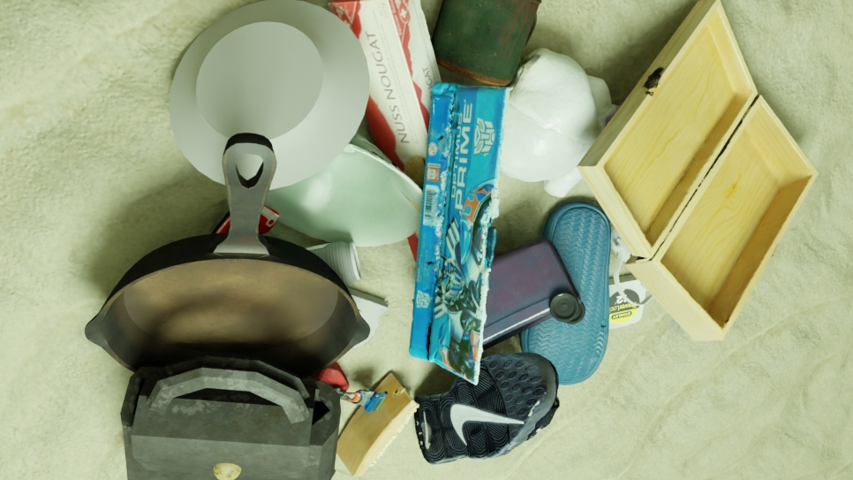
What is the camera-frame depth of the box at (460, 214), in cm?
70.8
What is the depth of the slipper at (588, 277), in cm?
92.2
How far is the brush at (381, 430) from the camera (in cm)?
92.4
